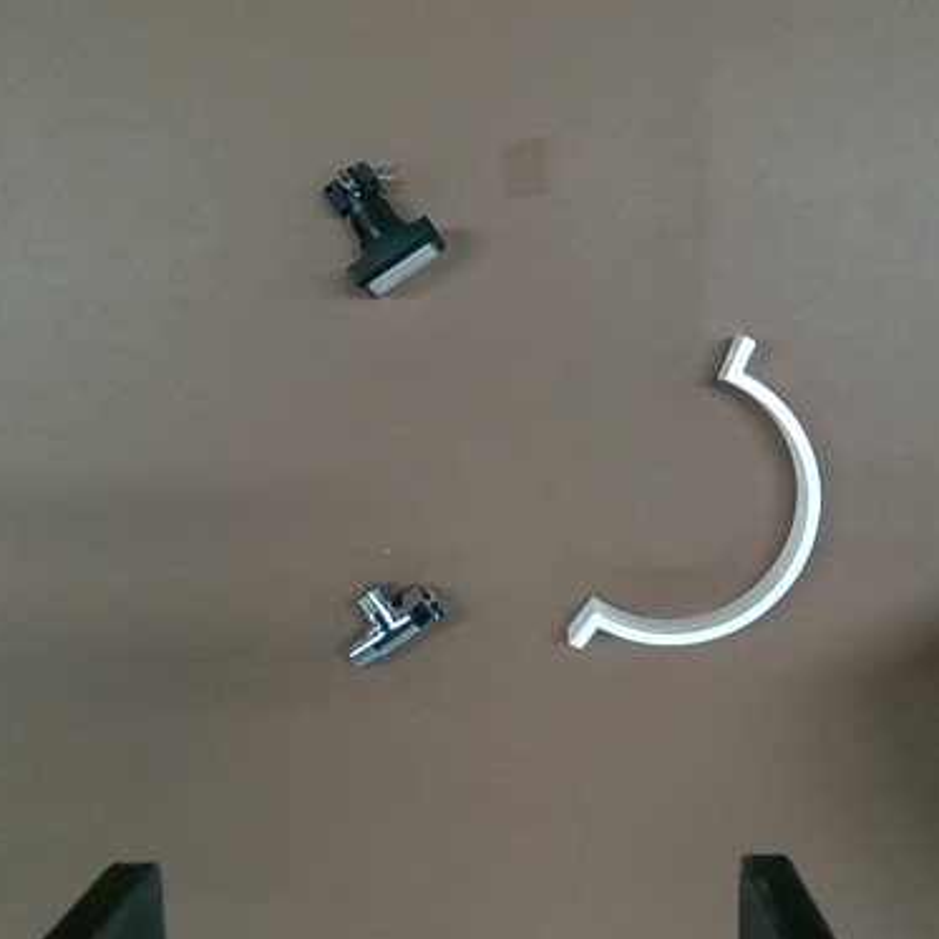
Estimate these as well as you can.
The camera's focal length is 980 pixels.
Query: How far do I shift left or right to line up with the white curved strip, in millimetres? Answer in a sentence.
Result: The side-to-side move that centers the gripper on the white curved strip is 141 mm to the right.
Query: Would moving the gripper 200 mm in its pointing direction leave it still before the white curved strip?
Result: Yes
